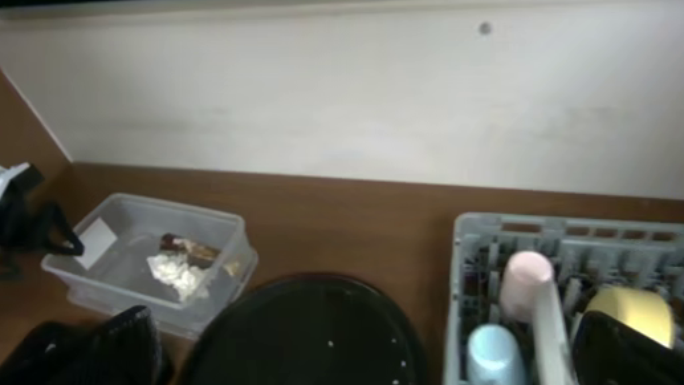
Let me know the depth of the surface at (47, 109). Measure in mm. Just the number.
1060
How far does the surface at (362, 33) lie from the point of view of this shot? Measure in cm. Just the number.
71.1
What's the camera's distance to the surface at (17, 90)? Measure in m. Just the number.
1.032
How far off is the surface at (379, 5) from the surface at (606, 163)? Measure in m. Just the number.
0.496
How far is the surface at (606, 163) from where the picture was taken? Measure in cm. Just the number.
75.9
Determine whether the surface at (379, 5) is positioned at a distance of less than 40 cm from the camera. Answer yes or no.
no
